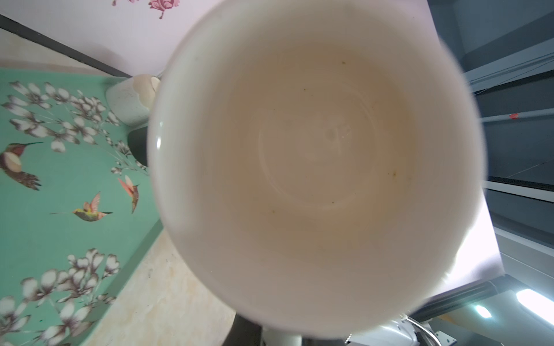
camera to pixel (105,270) distance pls
Answer in a sentence. The camera is separated from pixel (105,270) by 29.0 centimeters.
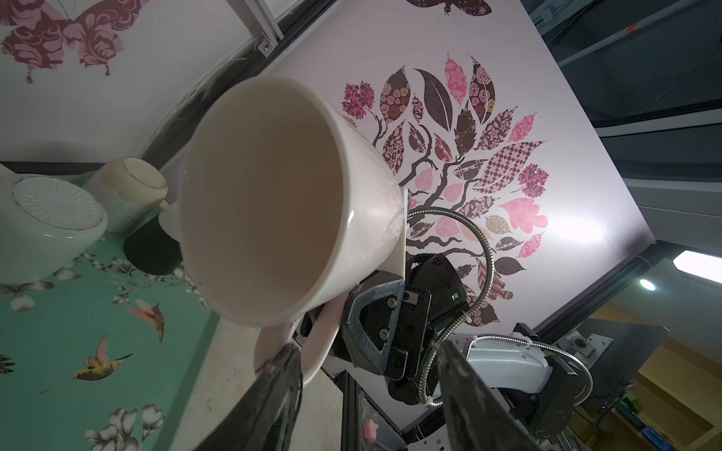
camera to pixel (387,58) distance pls
Answer in a sentence. The camera is separated from pixel (387,58) by 61.9 centimeters.
